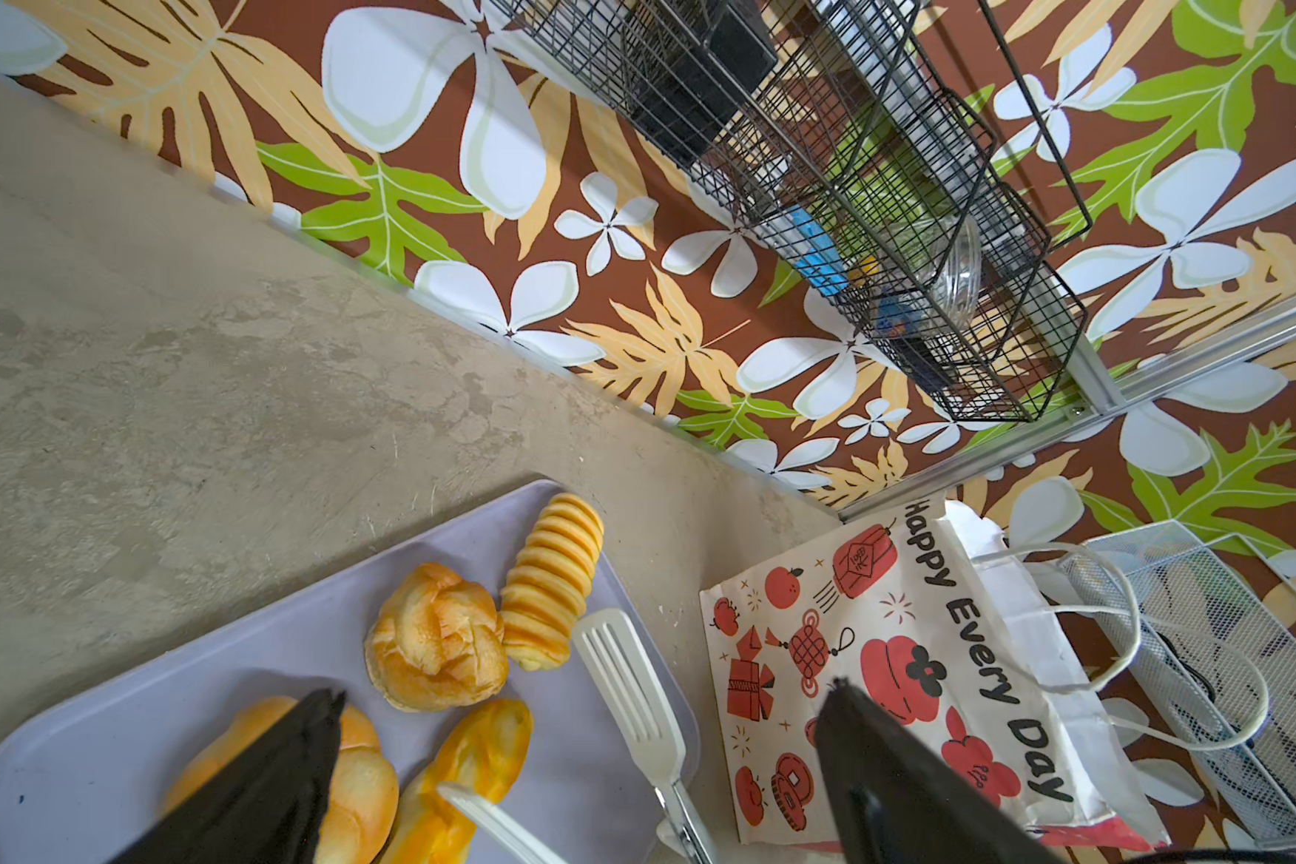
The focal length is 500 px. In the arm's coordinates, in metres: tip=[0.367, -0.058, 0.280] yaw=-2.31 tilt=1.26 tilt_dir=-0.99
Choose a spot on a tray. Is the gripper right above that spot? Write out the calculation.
Tray: at (65, 793)
Going straight down, the gripper lands at: (277, 824)
Offset right in the picture: about -0.088 m
Offset up in the picture: about 0.006 m
Picture right, in the arm's axes = (cos(yaw), sin(yaw)) = (cos(-2.31), sin(-2.31)) = (-0.674, -0.739)
Picture up, in the arm's axes = (-sin(yaw), cos(yaw)) = (0.739, -0.674)
Move = offset right * picture right + offset up * picture up = -0.088 * (-0.674, -0.739) + 0.006 * (0.739, -0.674) = (0.064, 0.061) m
Goal = tip + move = (0.367, -0.058) + (0.064, 0.061) = (0.431, 0.003) m
Length of the move = sqrt(0.064^2 + 0.061^2) = 0.088 m
Lined up (within 0.02 m)? 0.088 >= 0.02, so no
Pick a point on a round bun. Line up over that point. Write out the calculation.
Round bun: at (435, 655)
Going straight down, the gripper lands at: (277, 824)
Offset right in the picture: about 0.050 m
Offset up in the picture: about 0.078 m
Picture right, in the arm's axes = (cos(yaw), sin(yaw)) = (cos(-2.31), sin(-2.31)) = (-0.674, -0.739)
Picture up, in the arm's axes = (-sin(yaw), cos(yaw)) = (0.739, -0.674)
Move = offset right * picture right + offset up * picture up = 0.050 * (-0.674, -0.739) + 0.078 * (0.739, -0.674) = (0.024, -0.090) m
Goal = tip + move = (0.367, -0.058) + (0.024, -0.090) = (0.391, -0.148) m
Length of the move = sqrt(0.024^2 + (-0.090)^2) = 0.093 m
Lined up before moving (within 0.02 m)? 0.093 >= 0.02, so no
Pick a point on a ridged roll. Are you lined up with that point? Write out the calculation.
Ridged roll: at (553, 575)
Going straight down, the gripper lands at: (277, 824)
Offset right in the picture: about 0.133 m
Offset up in the picture: about 0.151 m
Picture right, in the arm's axes = (cos(yaw), sin(yaw)) = (cos(-2.31), sin(-2.31)) = (-0.674, -0.739)
Picture up, in the arm's axes = (-sin(yaw), cos(yaw)) = (0.739, -0.674)
Move = offset right * picture right + offset up * picture up = 0.133 * (-0.674, -0.739) + 0.151 * (0.739, -0.674) = (0.022, -0.200) m
Goal = tip + move = (0.367, -0.058) + (0.022, -0.200) = (0.389, -0.258) m
Length of the move = sqrt(0.022^2 + (-0.200)^2) = 0.201 m
Lined up (within 0.02 m)? 0.201 >= 0.02, so no
